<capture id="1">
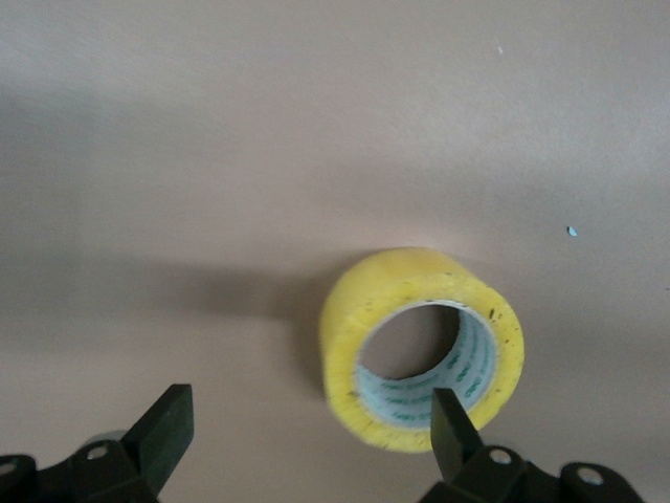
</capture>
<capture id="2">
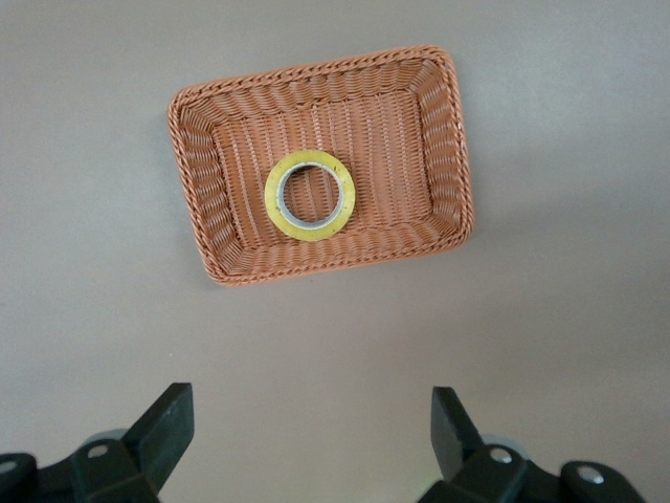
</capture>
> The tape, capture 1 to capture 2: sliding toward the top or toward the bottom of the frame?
Toward the top
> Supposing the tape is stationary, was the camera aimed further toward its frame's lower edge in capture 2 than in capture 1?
Yes
